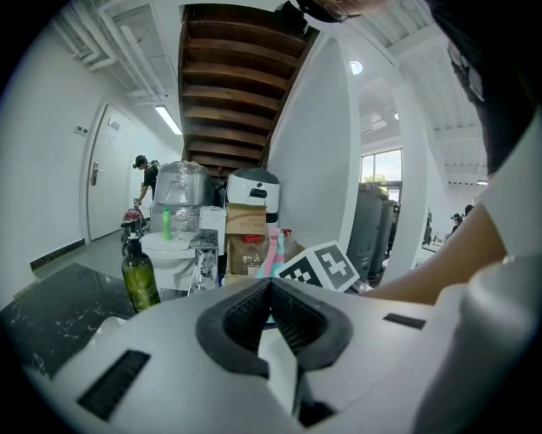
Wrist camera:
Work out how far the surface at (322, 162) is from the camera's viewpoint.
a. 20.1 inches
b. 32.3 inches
b

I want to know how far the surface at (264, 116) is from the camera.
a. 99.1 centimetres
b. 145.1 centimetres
b

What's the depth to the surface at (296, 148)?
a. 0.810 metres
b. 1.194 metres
b

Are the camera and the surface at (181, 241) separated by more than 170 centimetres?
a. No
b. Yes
a

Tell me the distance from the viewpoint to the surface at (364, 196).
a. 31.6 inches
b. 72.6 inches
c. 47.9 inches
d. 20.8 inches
a

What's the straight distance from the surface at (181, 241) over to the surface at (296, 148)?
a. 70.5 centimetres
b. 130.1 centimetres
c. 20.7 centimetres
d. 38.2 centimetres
b

